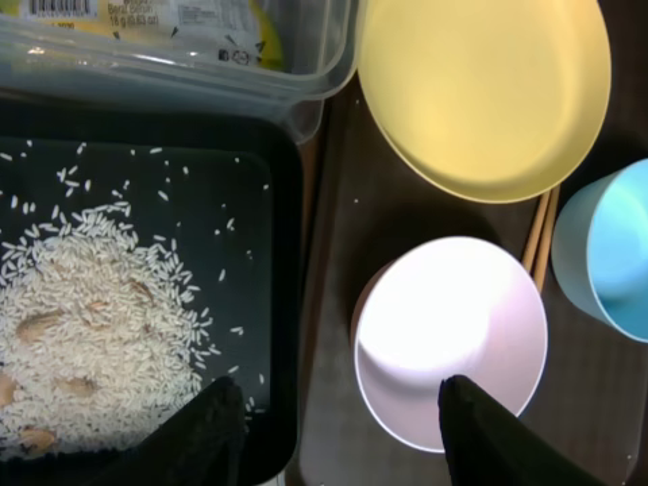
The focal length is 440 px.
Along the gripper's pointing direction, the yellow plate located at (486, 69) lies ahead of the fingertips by 24.6 centimeters.
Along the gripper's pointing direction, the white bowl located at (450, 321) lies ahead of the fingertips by 16.7 centimeters.
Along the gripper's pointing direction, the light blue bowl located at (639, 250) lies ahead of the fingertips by 22.0 centimeters.
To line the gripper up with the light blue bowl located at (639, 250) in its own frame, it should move 22.5 centimeters right and 7.5 centimeters down.
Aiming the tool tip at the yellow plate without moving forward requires 10.0 centimeters right and 4.8 centimeters up.
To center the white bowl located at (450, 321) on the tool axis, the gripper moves 7.4 centimeters right and 10.1 centimeters down.
